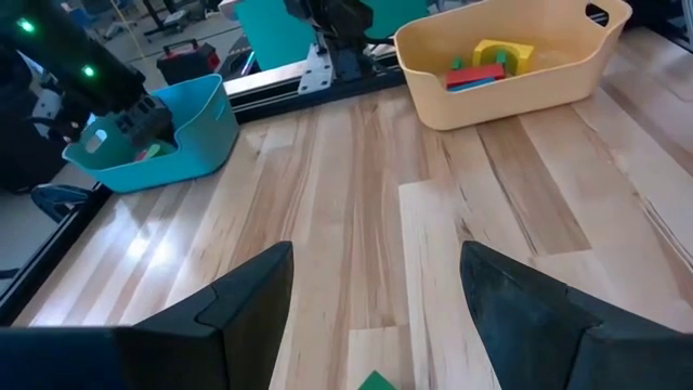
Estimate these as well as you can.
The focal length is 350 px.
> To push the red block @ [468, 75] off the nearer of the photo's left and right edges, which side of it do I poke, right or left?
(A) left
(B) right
A
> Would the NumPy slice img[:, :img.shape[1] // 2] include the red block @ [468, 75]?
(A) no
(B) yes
A
